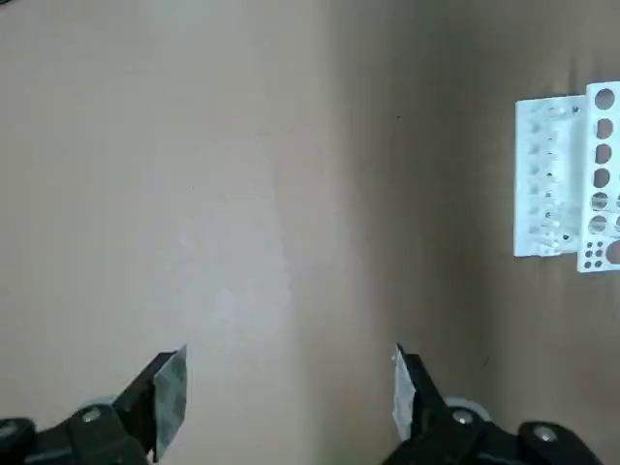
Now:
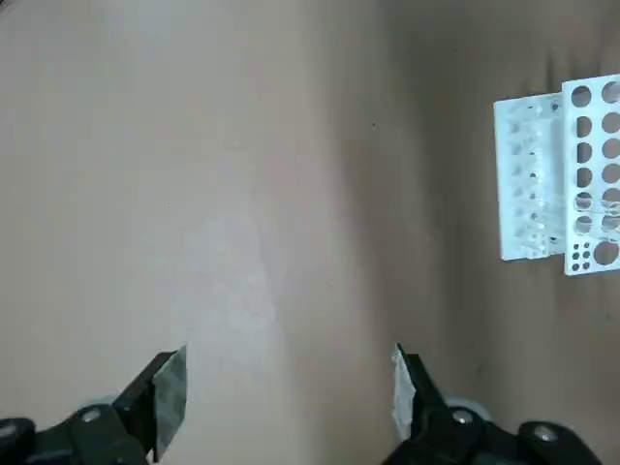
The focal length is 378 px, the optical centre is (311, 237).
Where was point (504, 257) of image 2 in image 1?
[516, 253]
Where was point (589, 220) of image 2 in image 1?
[604, 219]
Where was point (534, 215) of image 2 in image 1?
[548, 214]
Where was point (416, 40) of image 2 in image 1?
[444, 36]
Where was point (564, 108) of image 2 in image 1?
[587, 110]
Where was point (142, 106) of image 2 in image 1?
[174, 87]
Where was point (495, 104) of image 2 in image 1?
[517, 103]
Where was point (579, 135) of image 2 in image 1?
[600, 136]
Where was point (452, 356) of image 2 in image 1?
[460, 347]
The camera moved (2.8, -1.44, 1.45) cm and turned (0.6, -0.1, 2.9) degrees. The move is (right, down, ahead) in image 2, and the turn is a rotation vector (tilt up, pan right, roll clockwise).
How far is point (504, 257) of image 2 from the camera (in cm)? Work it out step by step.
Match in image 1: (516, 253)
Lens distortion: small
Corrected for the turn = (516, 253) rotated by (-0.6, 0.1, -2.9) degrees = (518, 247)
Shift in x = 518 − 504 = 14 px
Pixels from centre = 518 − 311 = 207 px
Depth = (focal length × move right − pixels from centre × move ahead) ÷ shift = (378 × 2.8 − 207 × 1.45) ÷ 14 = (1058.4 − 300.15) ÷ 14 = 758.25 ÷ 14 = 54.2 cm
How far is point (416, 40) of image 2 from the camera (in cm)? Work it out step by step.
Match in image 1: (444, 36)
Lens distortion: small
Corrected for the turn = (444, 36) rotated by (-0.6, 0.1, -2.9) degrees = (434, 34)
Shift in x = 434 − 416 = 18 px
Pixels from centre = 434 − 311 = 123 px
Depth = (focal length × move right − pixels from centre × move ahead) ÷ shift = (378 × 2.8 − 123 × 1.45) ÷ 18 = (1058.4 − 178.35) ÷ 18 = 880.05 ÷ 18 = 48.9 cm
